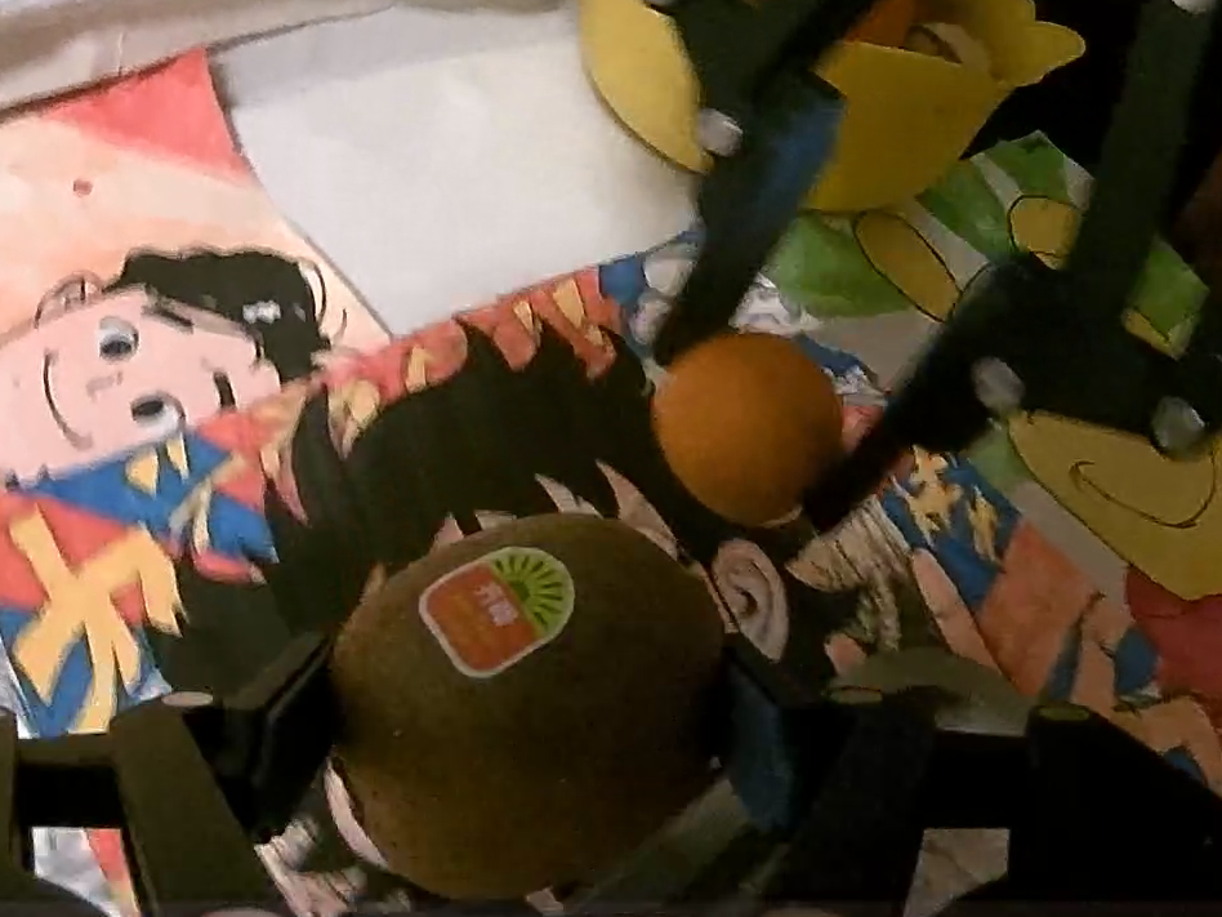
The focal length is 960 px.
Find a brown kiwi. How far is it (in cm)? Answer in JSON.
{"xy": [500, 766], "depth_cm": 12.7}
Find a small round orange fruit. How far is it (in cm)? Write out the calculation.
Location: (744, 410)
Edges: (674, 364), (817, 478)
Apparent span = sqrt((817 - 674)^2 + (478 - 364)^2) = 183 px
Real span ≈ 3.2 cm
Depth = focal length * real span / apparent span = 960 * 3.2 / 183 = 16.8 cm
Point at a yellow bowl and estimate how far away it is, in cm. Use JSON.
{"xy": [915, 108], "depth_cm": 29.6}
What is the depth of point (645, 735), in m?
0.131
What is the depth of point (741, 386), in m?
0.160
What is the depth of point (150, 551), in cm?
22.7
